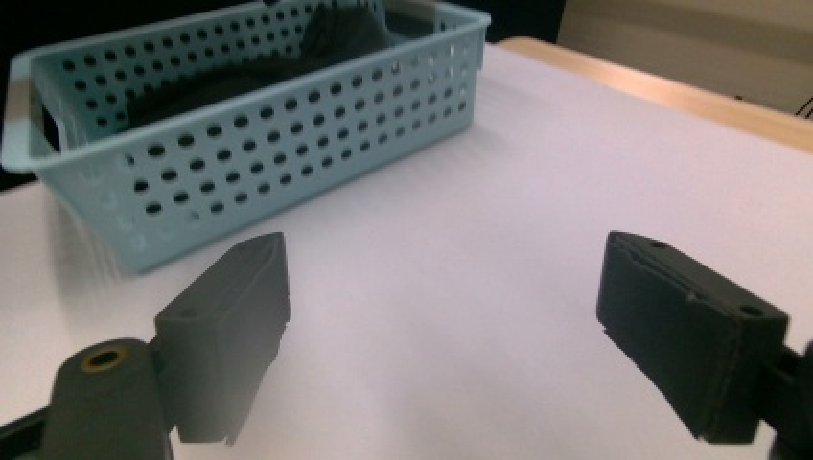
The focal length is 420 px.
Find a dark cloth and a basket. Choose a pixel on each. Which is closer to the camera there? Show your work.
Dark cloth: pixel (346, 29), depth ≈ 40.0 cm
Basket: pixel (288, 144), depth ≈ 25.1 cm
Comparison: 25.1 < 40.0
Closer to the camera: basket
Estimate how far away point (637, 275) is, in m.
0.084
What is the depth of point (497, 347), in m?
0.196
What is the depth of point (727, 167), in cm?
28.2
